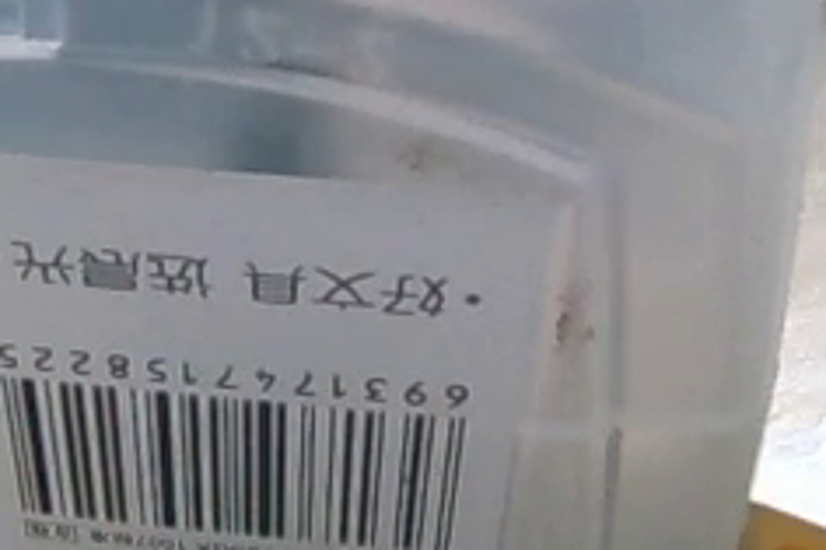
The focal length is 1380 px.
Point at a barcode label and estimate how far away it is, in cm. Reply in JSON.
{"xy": [99, 457], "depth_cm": 6.7}
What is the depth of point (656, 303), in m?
0.063
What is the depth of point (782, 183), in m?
0.062
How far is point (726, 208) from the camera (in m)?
0.061
